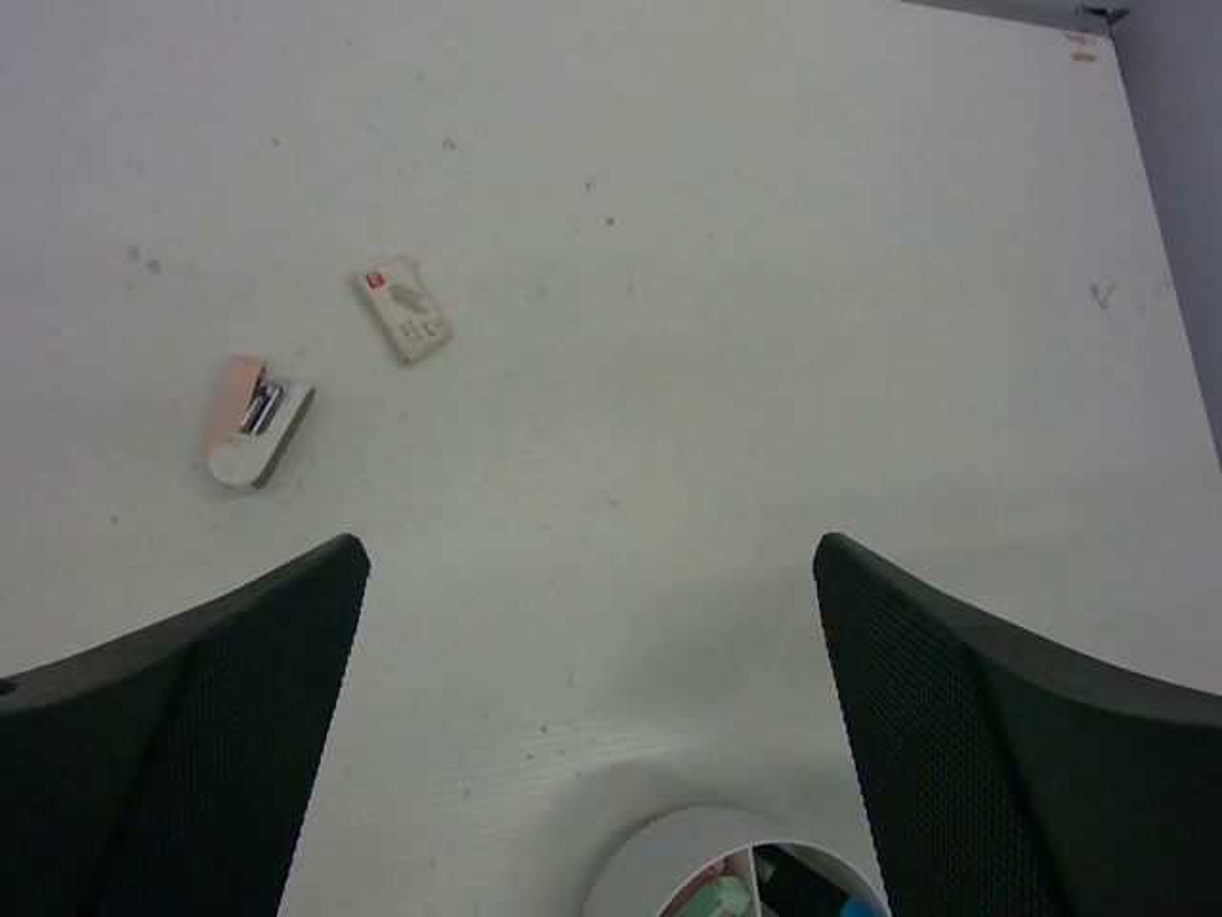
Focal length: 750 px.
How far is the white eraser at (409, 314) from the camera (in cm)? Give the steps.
Actual size ≈ 5.6 cm
Endpoints: (378, 263), (430, 349)
Size in pixels = √((430 - 378)² + (349 - 263)²) = 100 px
Depth = focal length × actual size / size in pixels = 750 × 5.6 / 100 = 42.0 cm
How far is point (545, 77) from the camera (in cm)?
48.5
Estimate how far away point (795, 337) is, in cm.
51.3
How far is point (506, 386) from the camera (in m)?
0.44
